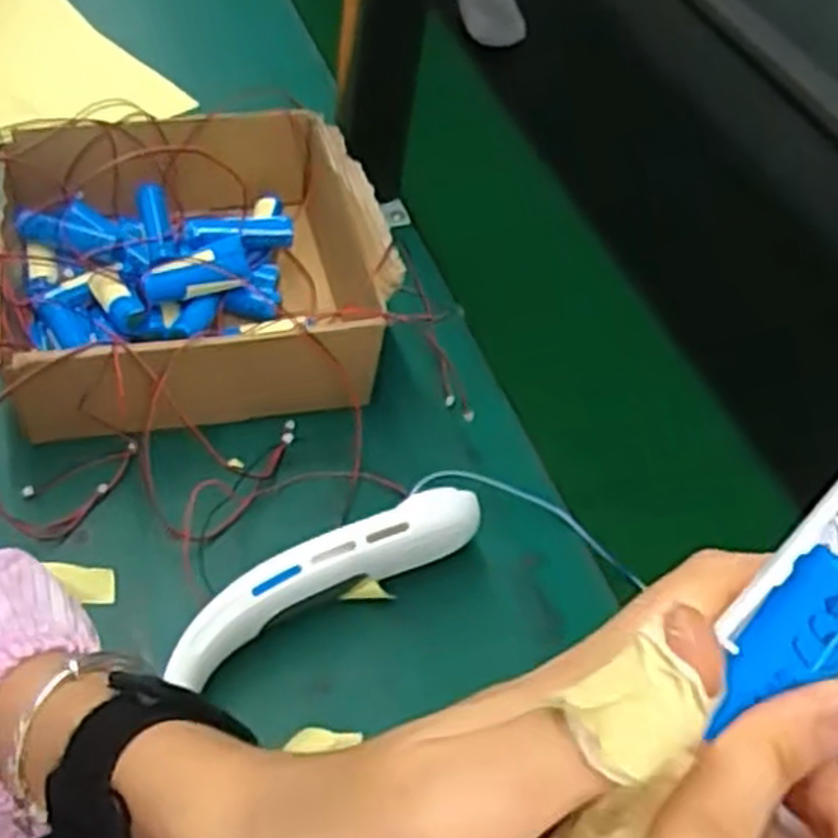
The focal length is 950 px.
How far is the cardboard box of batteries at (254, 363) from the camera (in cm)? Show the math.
Edge pixels: (0, 275), (403, 275)
True span ≈ 24.9 cm
Span in the image = 403 − 0 = 403 px
Distance = focal length × true span ÷ span in the image = 950 × 24.9 ÷ 403 = 58.7 cm
